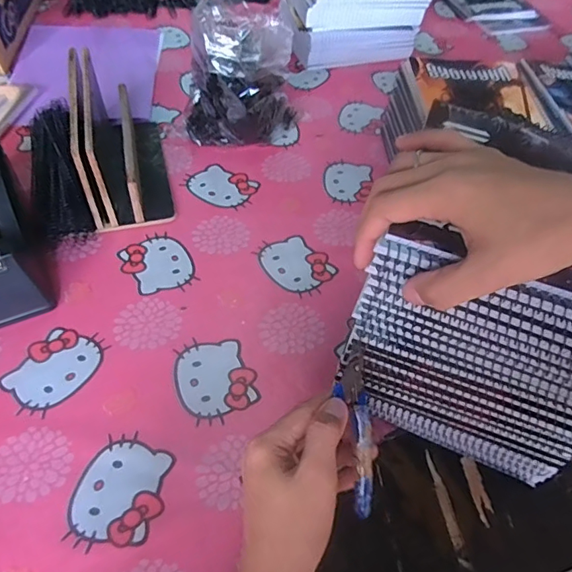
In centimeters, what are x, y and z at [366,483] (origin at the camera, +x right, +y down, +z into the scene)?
(5.9, 14.4, 35.5)

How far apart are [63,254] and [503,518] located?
1.696ft

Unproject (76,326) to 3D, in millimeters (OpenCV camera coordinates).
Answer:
(-213, 41, 501)

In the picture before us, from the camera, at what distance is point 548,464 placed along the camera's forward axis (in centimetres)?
40.0

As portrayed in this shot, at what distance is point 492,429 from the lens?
15.59 inches

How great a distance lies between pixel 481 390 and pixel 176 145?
516mm

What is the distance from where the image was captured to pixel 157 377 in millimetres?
474

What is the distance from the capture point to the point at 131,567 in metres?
0.375

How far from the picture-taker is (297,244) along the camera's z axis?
0.590 meters

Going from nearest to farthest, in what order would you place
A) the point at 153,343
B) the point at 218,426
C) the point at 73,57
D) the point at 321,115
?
the point at 218,426
the point at 153,343
the point at 73,57
the point at 321,115

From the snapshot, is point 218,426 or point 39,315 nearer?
point 218,426

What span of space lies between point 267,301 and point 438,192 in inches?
11.72

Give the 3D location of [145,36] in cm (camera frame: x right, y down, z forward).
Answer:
(-24.8, -43.8, 86.6)

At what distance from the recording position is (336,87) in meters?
0.811

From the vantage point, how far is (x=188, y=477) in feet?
1.372

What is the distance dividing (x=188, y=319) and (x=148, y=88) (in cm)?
44.6

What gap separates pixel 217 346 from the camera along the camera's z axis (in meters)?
0.498

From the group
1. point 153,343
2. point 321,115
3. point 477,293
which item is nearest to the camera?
point 477,293

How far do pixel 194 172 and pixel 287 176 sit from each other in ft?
0.412

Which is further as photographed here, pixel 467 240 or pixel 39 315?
pixel 39 315

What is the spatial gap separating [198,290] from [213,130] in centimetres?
25.0

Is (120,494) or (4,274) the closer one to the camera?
(120,494)

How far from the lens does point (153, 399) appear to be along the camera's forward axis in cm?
46.0
